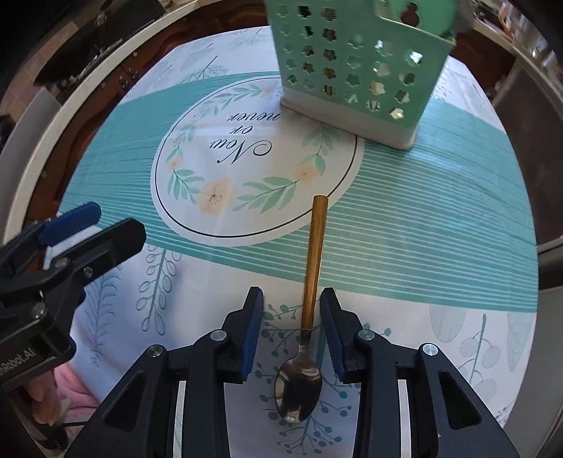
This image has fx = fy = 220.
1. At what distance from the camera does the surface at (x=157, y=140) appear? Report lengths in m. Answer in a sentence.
The camera depth at the surface at (x=157, y=140) is 0.192 meters.
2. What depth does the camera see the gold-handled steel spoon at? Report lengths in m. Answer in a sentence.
The estimated depth of the gold-handled steel spoon from the camera is 0.126 meters.
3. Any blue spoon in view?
no
